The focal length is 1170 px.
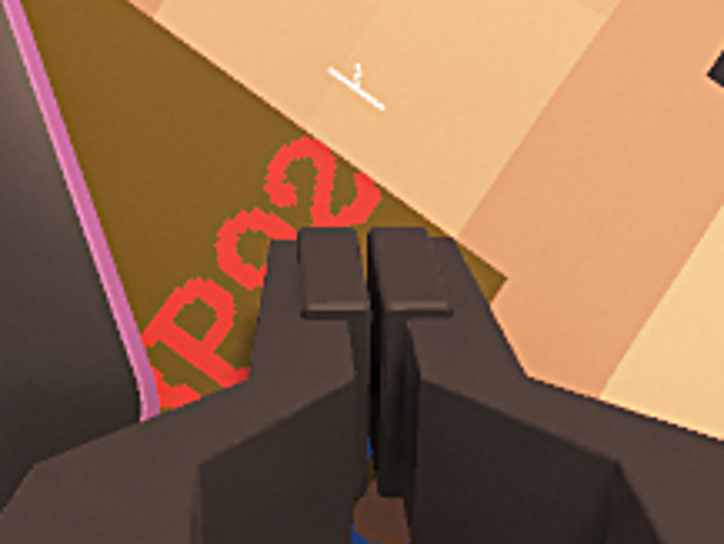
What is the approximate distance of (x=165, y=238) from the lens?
0.459ft

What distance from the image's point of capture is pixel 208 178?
0.466 feet

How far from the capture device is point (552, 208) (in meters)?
0.150

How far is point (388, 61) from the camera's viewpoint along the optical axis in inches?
5.84
